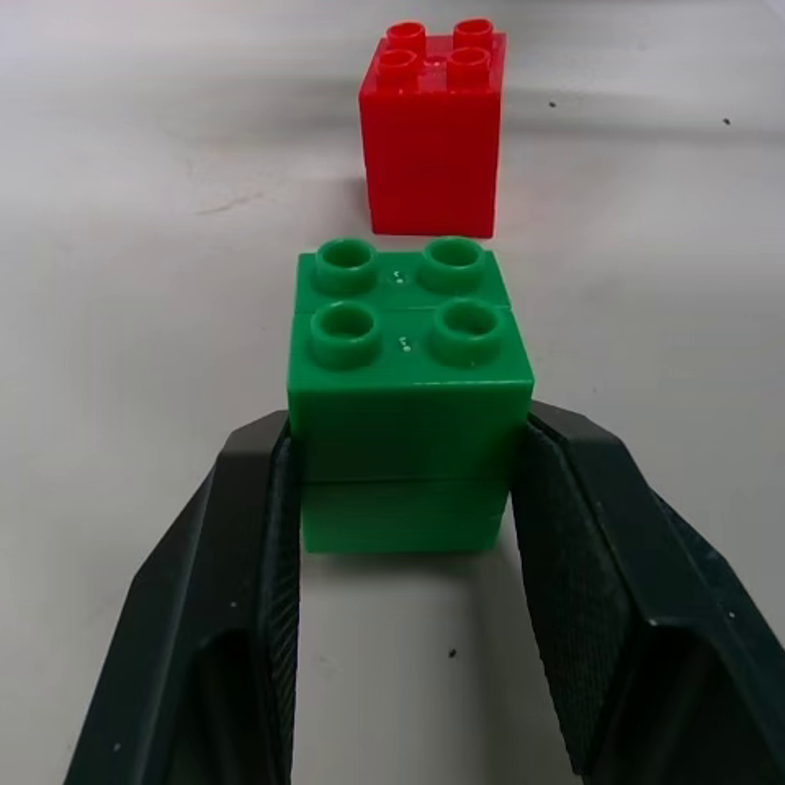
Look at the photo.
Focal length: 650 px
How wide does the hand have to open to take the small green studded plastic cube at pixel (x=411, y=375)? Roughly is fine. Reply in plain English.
It measures about 3 centimeters.

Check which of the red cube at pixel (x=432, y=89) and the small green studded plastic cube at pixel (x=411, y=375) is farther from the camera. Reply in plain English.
Probably the red cube.

